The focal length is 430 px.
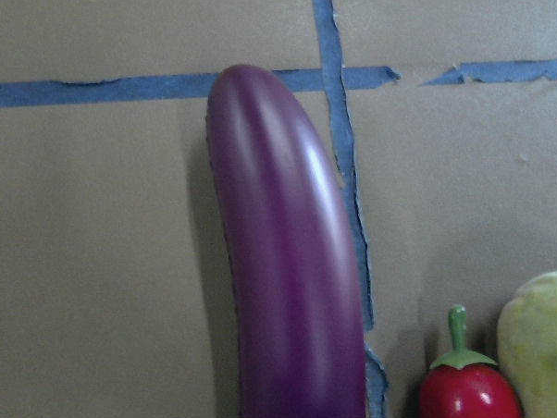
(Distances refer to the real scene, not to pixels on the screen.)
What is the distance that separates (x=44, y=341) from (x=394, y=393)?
0.131 meters

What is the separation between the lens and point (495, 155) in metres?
0.190

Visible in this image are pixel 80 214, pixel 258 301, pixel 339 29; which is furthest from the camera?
pixel 339 29

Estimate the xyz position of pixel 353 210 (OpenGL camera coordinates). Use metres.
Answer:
(0.031, -0.001, -0.176)

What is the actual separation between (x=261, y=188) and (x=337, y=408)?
0.069 metres

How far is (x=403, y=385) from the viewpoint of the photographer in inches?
6.57

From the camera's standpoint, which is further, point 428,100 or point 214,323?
point 428,100

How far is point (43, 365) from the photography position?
149mm

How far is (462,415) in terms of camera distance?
0.140m

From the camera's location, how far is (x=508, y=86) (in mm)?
197

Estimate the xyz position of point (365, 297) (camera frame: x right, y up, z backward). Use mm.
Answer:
(35, -35, -170)

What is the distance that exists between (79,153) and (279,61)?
0.088 metres

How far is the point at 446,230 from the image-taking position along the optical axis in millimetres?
180

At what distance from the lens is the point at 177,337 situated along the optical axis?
0.157m

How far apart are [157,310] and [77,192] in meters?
0.053

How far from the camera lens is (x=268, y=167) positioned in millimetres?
135

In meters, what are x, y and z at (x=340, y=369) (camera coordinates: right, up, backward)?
(0.018, -0.047, -0.126)

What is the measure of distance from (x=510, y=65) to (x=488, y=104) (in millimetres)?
24

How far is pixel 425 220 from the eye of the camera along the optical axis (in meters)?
0.179

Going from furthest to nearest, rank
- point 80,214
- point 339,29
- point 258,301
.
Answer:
point 339,29 > point 80,214 > point 258,301

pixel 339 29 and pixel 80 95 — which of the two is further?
pixel 339 29

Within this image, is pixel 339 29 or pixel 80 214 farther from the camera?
pixel 339 29

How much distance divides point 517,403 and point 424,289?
50 millimetres
